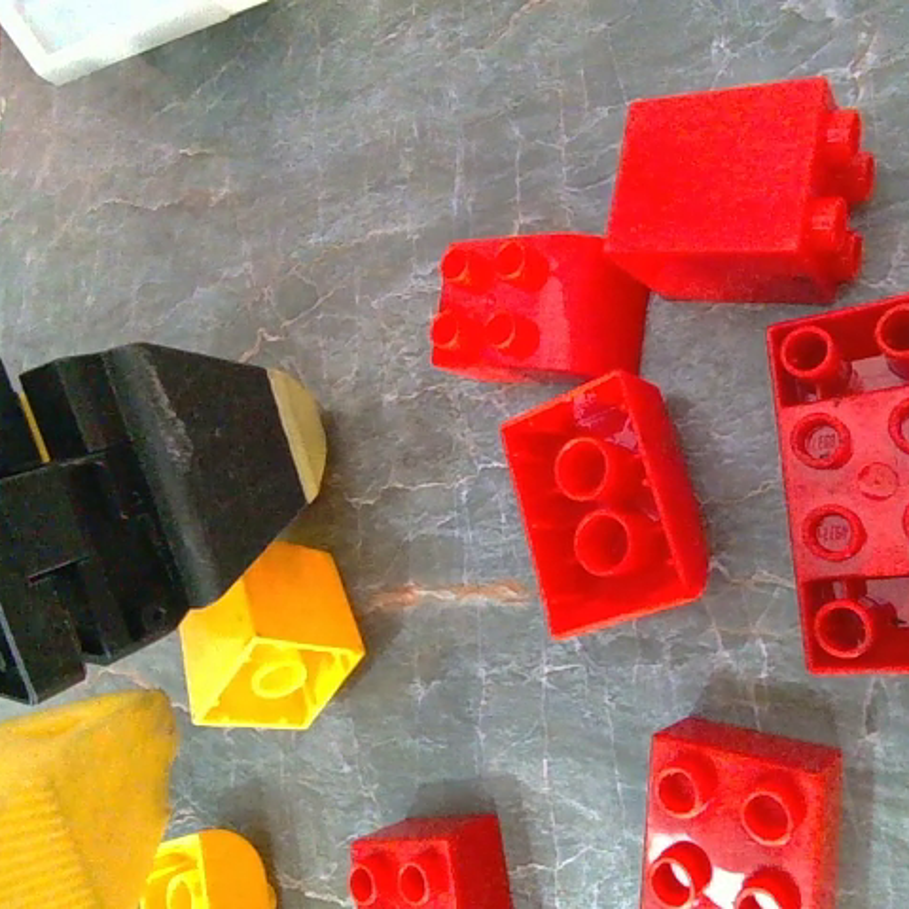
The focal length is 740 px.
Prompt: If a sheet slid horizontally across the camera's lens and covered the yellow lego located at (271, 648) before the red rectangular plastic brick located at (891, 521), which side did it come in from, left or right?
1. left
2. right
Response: 1. left

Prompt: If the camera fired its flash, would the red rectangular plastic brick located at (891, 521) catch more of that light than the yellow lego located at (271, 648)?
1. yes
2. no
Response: 1. yes

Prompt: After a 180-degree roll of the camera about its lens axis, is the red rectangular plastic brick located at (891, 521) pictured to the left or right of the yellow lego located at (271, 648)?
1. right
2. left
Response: 2. left

